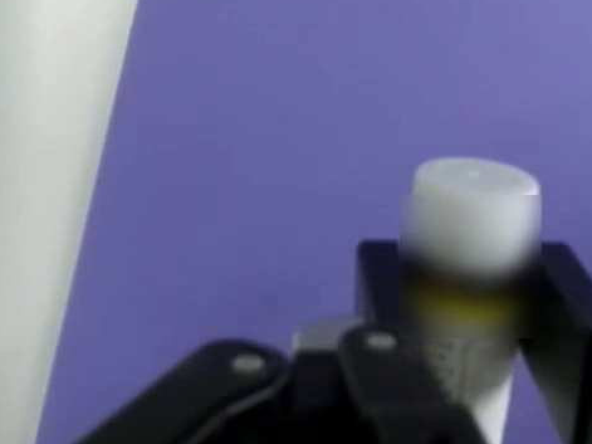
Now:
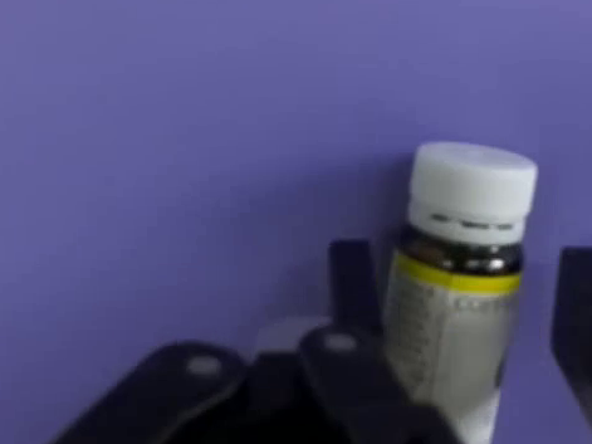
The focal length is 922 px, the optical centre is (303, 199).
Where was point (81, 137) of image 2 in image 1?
[211, 61]
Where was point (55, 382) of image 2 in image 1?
[167, 238]
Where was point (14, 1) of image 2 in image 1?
out of view
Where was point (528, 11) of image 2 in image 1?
[529, 3]
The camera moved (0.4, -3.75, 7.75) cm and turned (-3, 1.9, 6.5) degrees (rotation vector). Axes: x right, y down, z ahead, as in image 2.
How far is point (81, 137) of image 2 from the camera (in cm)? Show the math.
Match in image 1: (211, 61)
Lens distortion: small
Without the rotation = (211, 61) rotated by (3, -1.9, -6.5) degrees = (161, 24)
Shift in y = 24 − 137 = -113 px
Pixels from centre = 24 − 199 = -175 px
Depth = (focal length × move down − pixels from centre × move ahead) ÷ shift = (922 × (-3.75) − (-175) × 7.75) ÷ (-113) = (-3457.5 − (-1356.25)) ÷ (-113) = -2101.25 ÷ (-113) = 18.6 cm
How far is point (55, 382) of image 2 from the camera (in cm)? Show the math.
Match in image 1: (167, 238)
Lens distortion: small
Without the rotation = (167, 238) rotated by (3, -1.9, -6.5) degrees = (138, 207)
Shift in y = 207 − 382 = -175 px
Pixels from centre = 207 − 199 = 8 px
Depth = (focal length × move down − pixels from centre × move ahead) ÷ shift = (922 × (-3.75) − 8 × 7.75) ÷ (-175) = (-3457.5 − 62) ÷ (-175) = -3519.5 ÷ (-175) = 20.1 cm
